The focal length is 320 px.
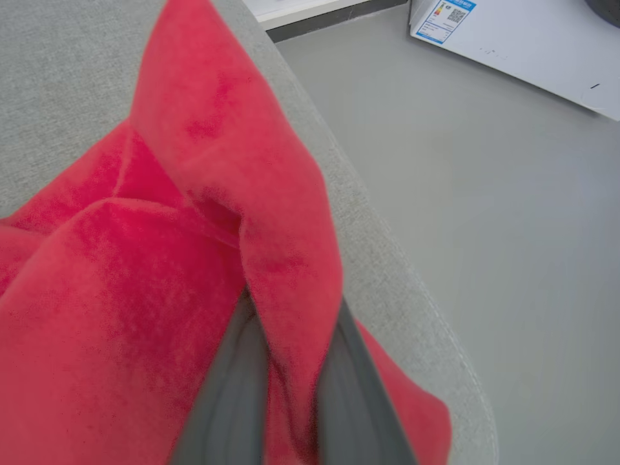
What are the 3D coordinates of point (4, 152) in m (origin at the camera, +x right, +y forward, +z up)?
(-0.153, 0.142, 0.040)

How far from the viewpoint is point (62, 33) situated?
0.171m

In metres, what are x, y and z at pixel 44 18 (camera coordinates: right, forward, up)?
(-0.161, 0.172, 0.131)

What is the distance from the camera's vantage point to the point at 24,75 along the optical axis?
15.7 cm

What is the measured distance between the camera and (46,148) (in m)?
0.149

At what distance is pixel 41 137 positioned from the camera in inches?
5.89

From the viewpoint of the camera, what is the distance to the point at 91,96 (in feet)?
0.538

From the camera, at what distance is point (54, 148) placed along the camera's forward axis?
0.150m

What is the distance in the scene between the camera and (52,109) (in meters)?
0.155

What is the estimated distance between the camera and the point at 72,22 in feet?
0.578

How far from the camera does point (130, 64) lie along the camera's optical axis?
0.581ft
